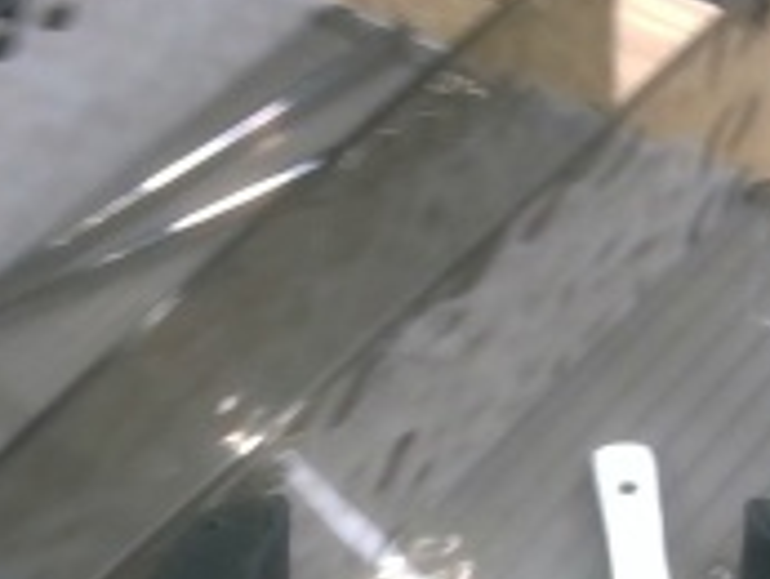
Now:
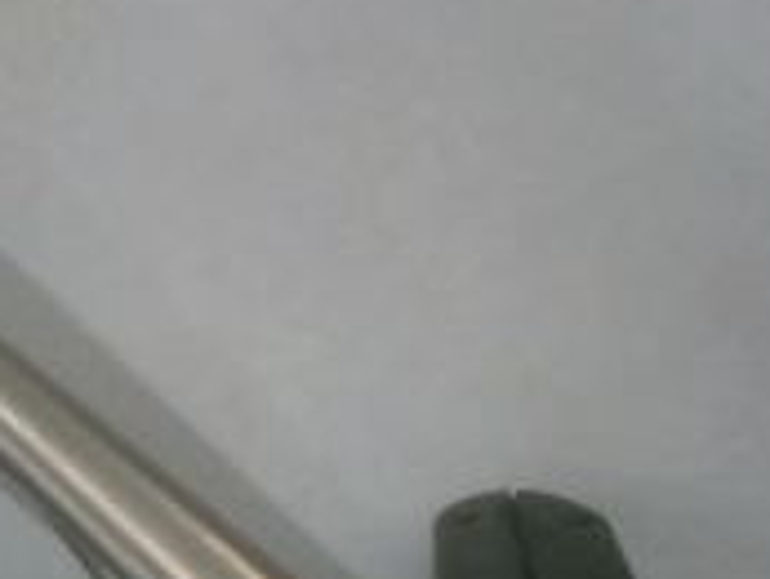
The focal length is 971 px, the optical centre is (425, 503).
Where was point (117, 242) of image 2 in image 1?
out of view
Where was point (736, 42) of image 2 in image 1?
out of view
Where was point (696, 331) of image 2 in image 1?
out of view
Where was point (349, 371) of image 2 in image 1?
out of view
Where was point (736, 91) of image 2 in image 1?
out of view
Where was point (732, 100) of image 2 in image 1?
out of view
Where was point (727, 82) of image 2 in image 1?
out of view
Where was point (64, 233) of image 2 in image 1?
out of view
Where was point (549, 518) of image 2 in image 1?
on the gripper
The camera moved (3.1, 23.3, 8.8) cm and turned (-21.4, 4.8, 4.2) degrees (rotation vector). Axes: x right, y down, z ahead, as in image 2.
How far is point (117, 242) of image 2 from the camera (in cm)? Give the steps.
In image 1: out of view, so can't triangulate
Depth by eye ≈ 12.6 cm
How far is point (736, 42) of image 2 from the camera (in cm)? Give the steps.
In image 1: out of view, so can't triangulate
Depth by eye ≈ 12.1 cm
